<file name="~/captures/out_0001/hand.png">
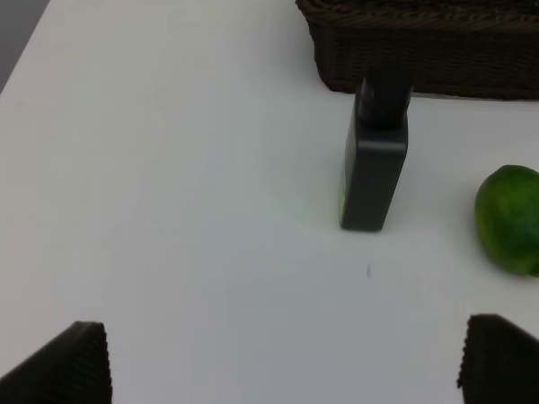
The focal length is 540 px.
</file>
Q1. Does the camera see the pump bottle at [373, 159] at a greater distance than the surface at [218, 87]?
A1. No.

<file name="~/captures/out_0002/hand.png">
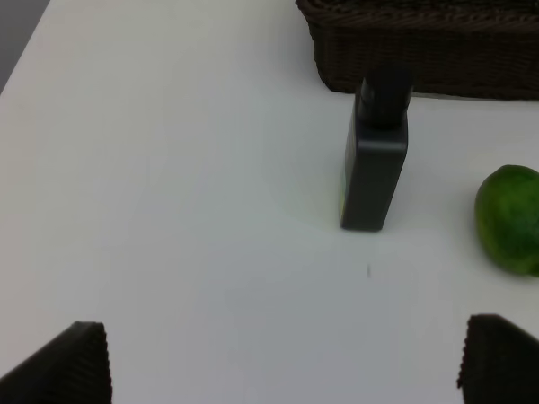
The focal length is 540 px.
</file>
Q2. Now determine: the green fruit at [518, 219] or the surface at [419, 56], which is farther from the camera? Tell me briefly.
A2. The surface at [419, 56] sits farther back.

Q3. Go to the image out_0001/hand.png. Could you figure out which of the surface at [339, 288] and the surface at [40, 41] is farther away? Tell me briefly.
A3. It's the surface at [40, 41].

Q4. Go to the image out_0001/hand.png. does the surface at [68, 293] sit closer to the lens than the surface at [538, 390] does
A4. No.

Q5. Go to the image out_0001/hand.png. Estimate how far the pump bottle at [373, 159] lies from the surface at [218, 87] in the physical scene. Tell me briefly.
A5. The distance is about 223 millimetres.

